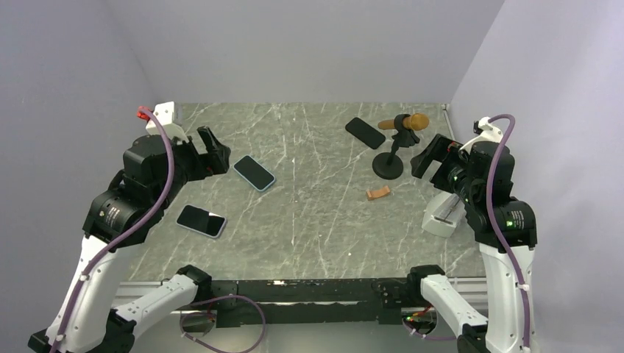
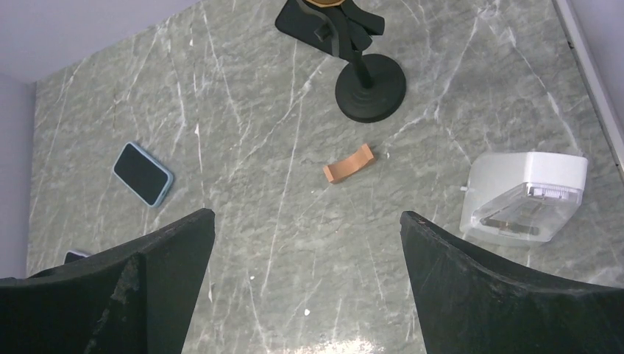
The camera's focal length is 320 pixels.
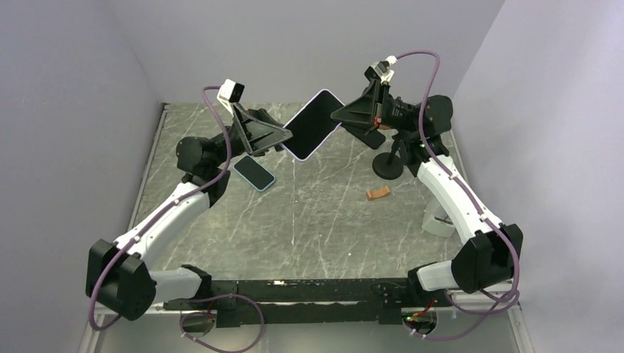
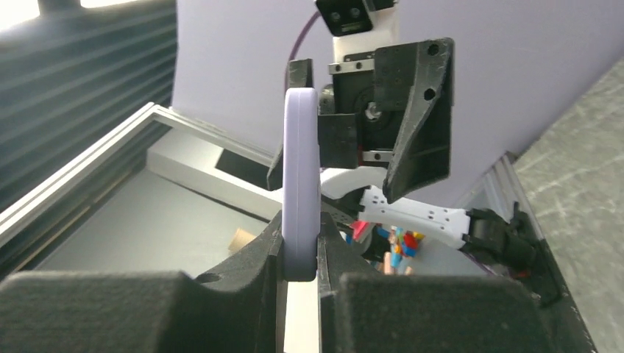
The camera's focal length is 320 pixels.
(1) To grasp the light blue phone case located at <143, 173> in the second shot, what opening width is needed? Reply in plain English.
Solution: For the light blue phone case located at <143, 173> in the second shot, the width is 8.3 centimetres.
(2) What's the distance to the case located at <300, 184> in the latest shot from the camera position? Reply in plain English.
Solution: The camera sees the case located at <300, 184> in the latest shot at a depth of 11.6 centimetres.
